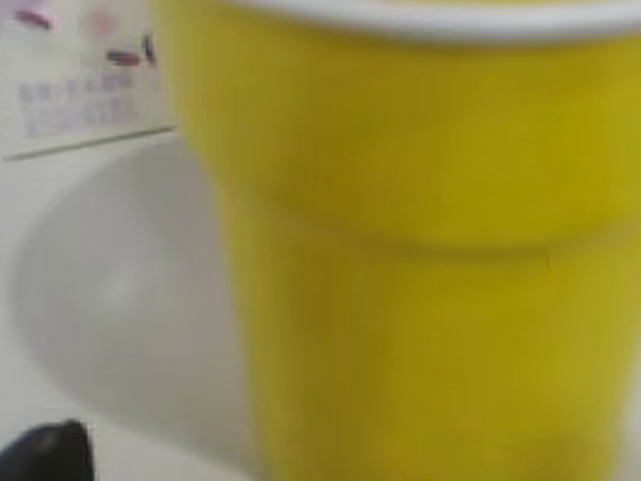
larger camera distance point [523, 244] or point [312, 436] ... point [312, 436]
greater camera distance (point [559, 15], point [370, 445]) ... point [370, 445]
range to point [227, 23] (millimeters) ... 96
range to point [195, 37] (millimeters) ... 102
